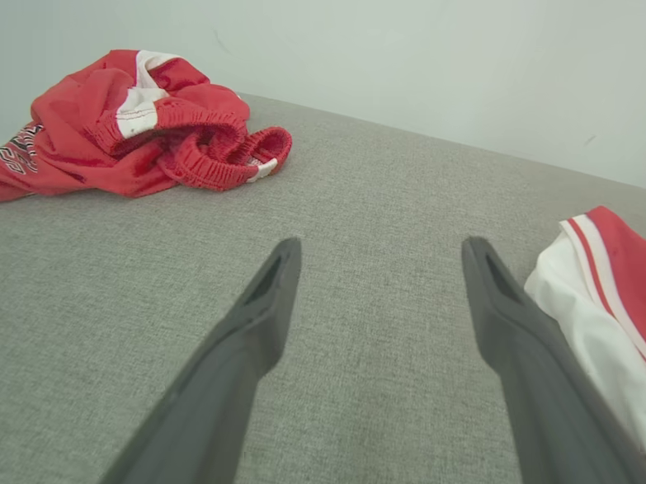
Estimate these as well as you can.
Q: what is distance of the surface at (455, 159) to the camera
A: About 39.9 centimeters.
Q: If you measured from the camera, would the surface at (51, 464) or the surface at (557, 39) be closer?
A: The surface at (51, 464).
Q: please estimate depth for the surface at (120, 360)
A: About 20.0 centimeters.
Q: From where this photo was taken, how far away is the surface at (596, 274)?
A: About 21.0 centimeters.
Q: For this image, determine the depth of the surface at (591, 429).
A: About 5.6 centimeters.
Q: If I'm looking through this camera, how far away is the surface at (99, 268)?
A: About 24.1 centimeters.
